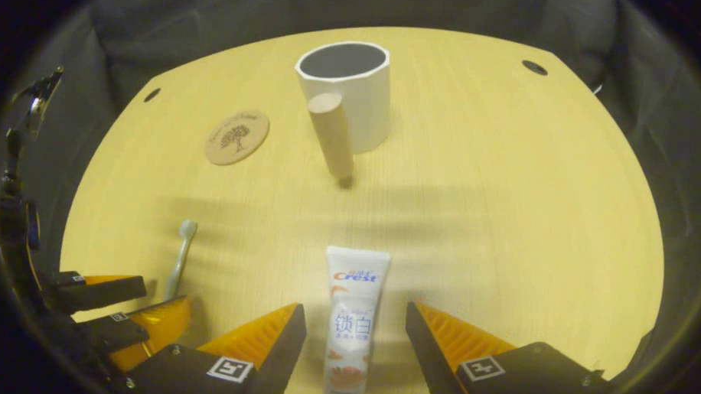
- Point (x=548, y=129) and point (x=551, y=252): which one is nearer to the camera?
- Point (x=551, y=252)
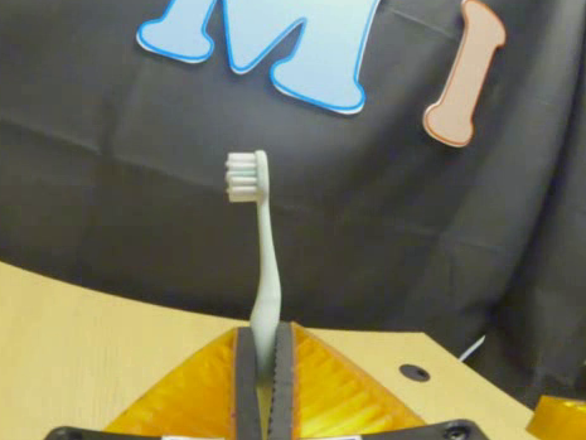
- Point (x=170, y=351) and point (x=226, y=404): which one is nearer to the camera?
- Point (x=226, y=404)
